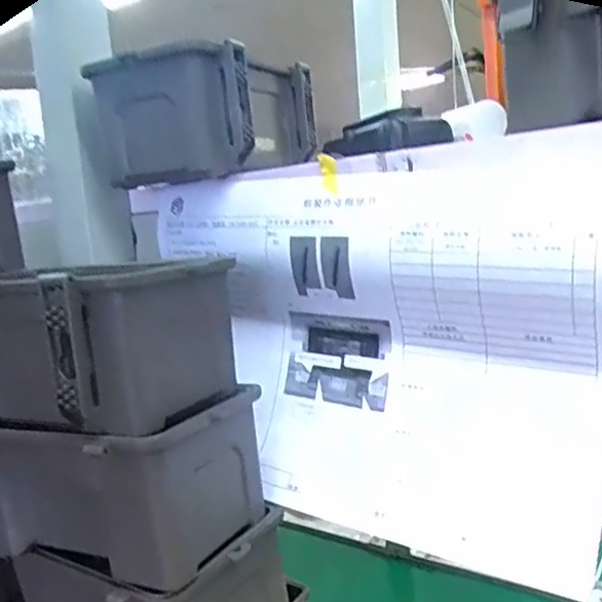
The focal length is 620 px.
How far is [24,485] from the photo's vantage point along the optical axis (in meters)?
0.33

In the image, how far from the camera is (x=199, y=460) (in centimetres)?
31.4

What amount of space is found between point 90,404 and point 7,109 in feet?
2.88

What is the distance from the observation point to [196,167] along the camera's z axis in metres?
0.39

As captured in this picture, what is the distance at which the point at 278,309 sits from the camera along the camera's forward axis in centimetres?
40.7

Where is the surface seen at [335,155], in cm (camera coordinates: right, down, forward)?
(2.0, -8.6, 36.5)

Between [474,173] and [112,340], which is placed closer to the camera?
[112,340]

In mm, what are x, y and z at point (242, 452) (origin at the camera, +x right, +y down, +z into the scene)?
(-32, 85, 346)

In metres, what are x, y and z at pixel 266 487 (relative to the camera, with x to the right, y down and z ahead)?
(-0.020, 0.111, 0.367)

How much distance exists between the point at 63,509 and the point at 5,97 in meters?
0.88

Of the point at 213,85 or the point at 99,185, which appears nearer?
the point at 213,85

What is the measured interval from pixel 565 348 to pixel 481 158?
0.10 meters

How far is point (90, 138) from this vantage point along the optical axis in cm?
44.8

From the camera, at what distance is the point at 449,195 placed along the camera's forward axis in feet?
1.06

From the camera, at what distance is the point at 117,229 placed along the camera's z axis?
0.48 metres

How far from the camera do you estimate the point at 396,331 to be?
1.180ft

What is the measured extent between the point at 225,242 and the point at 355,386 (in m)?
0.13

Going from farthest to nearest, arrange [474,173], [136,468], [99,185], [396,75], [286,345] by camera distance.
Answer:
[396,75] > [99,185] > [286,345] > [474,173] > [136,468]

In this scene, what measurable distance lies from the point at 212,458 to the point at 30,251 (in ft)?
0.86

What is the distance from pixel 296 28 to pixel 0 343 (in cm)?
115.1

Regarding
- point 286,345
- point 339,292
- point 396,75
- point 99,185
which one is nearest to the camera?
point 339,292

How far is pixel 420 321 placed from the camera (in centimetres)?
34.8

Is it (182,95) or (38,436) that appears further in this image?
(182,95)
